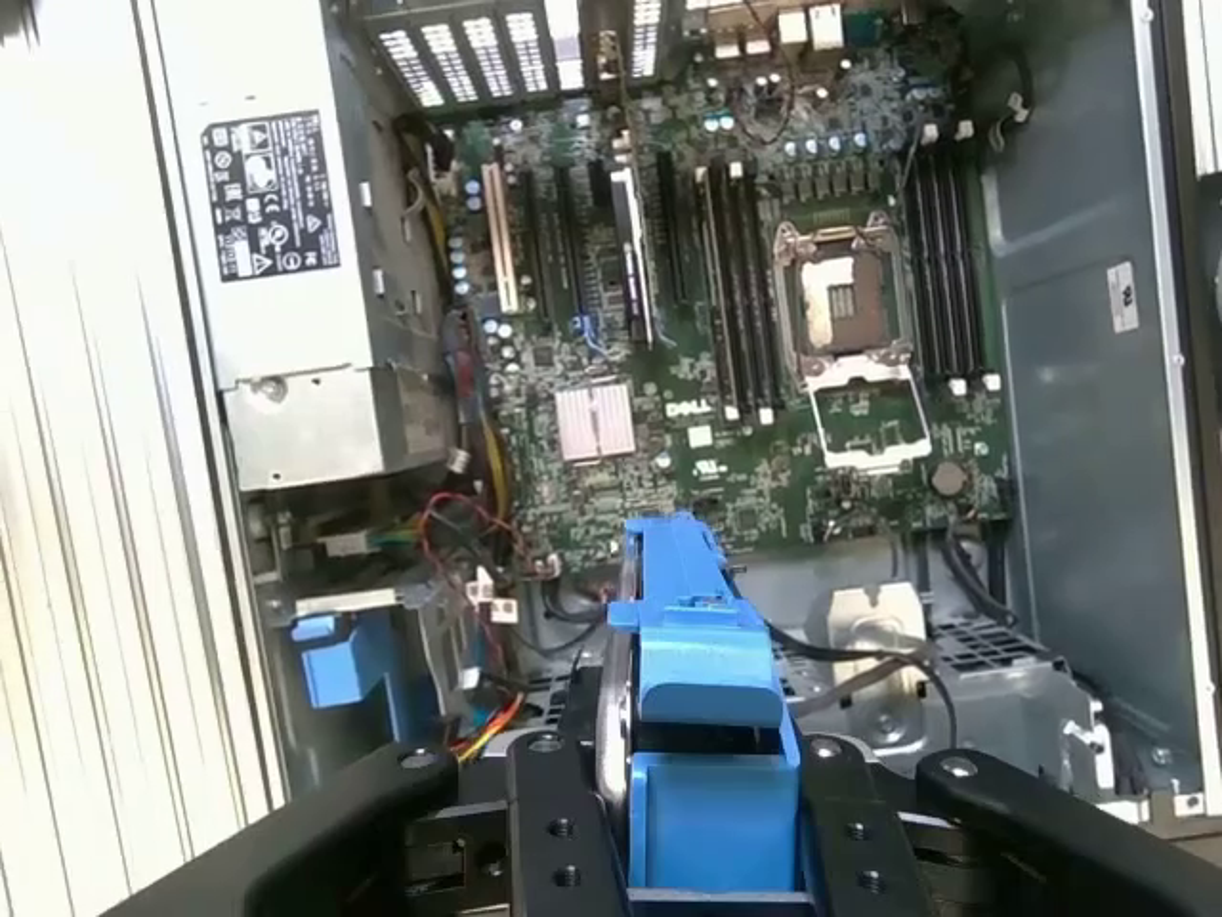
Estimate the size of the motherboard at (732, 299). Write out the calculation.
Physical size ≈ 30.9 cm
Opposite edges: (480, 338), (984, 261)
Size in pixels = √((984 − 480)² + (338 − 261)²) = 510 px
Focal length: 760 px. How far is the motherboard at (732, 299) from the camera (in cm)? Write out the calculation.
Distance = focal length × physical size / size in pixels = 760 × 30.9 / 510 = 46.0 cm
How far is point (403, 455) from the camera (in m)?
0.350
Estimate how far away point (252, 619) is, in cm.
32.3
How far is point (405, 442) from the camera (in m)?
0.351
